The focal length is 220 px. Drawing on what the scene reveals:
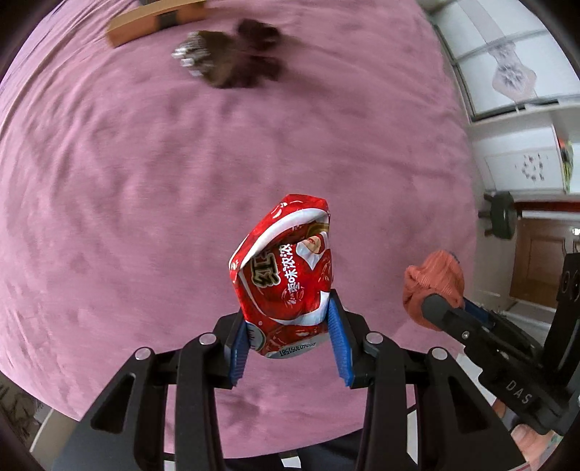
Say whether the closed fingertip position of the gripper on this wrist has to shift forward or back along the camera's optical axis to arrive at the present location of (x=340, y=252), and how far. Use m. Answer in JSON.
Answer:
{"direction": "forward", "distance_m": 0.066}

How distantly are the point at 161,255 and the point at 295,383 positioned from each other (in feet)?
0.566

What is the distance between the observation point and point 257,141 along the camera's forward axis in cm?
16.9

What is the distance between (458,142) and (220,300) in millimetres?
405

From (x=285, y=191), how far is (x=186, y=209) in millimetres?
80

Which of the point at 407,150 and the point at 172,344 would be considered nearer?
the point at 172,344

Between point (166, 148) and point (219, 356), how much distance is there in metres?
0.159

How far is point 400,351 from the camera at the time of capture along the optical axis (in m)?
0.066

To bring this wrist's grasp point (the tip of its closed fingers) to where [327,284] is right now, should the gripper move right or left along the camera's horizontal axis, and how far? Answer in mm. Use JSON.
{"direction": "right", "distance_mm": 18}

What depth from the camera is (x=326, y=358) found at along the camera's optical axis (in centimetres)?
19.9

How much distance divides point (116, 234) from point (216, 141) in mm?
113

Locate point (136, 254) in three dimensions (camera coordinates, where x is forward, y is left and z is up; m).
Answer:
(0.148, 0.124, -0.010)

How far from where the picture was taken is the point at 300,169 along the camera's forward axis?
18.1 cm

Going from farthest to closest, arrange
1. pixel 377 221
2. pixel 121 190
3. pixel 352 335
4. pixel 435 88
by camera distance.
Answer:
pixel 435 88 → pixel 377 221 → pixel 121 190 → pixel 352 335

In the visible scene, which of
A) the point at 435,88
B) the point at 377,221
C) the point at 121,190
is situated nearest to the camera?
the point at 121,190

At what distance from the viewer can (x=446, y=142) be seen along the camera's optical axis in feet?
0.809

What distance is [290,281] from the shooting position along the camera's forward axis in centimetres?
9.7

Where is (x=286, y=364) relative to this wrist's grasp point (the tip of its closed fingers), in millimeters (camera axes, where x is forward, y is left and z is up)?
(58, 3, -80)

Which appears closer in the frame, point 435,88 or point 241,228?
point 241,228

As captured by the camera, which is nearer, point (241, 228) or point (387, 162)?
point (241, 228)

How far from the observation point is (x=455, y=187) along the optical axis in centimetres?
25.5

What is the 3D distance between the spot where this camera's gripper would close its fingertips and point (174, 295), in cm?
9.8

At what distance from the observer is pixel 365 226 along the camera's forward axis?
20.2cm

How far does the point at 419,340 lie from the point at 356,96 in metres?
0.307

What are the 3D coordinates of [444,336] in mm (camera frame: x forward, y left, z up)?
(259, -235, -145)

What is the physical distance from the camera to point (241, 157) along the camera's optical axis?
0.167m

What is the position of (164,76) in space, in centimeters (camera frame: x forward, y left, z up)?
(13.9, 11.7, 15.4)
